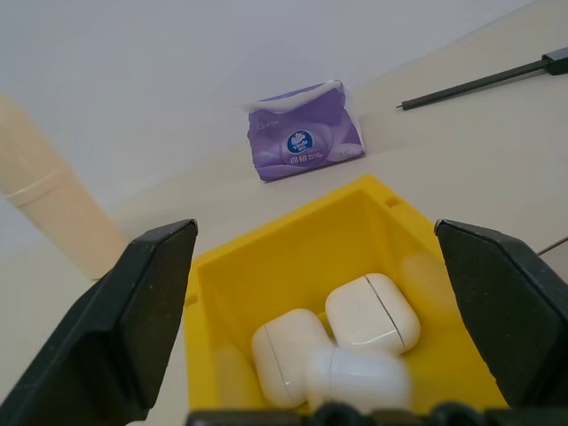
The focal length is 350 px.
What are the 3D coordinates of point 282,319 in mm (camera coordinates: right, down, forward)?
(0, 57, 193)

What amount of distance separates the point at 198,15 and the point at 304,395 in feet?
1.447

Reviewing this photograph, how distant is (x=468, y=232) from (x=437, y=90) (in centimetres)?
38.9

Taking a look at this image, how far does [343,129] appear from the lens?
0.330 metres

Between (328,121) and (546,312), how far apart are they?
0.289 metres

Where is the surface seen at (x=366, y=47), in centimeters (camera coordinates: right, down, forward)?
(12.1, -24.3, 49.3)

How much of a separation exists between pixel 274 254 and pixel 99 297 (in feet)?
0.411

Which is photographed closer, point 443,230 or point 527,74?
point 443,230

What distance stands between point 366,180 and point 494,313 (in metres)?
0.115

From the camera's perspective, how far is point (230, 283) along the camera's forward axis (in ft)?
0.599

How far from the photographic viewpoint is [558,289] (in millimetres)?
61

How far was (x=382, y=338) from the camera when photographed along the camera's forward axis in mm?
164

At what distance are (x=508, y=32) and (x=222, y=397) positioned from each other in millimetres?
590

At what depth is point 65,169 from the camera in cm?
32.2

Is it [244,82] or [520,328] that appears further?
[244,82]

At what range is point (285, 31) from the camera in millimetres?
457

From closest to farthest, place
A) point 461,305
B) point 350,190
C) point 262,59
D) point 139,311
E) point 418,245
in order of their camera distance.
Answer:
point 139,311 < point 461,305 < point 418,245 < point 350,190 < point 262,59

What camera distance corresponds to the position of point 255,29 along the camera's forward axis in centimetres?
44.7

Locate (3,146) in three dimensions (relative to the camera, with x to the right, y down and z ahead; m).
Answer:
(-0.229, -0.057, 0.280)

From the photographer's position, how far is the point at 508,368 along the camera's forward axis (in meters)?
0.071

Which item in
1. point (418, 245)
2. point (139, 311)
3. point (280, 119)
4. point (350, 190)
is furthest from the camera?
point (280, 119)

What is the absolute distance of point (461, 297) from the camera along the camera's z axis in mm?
89
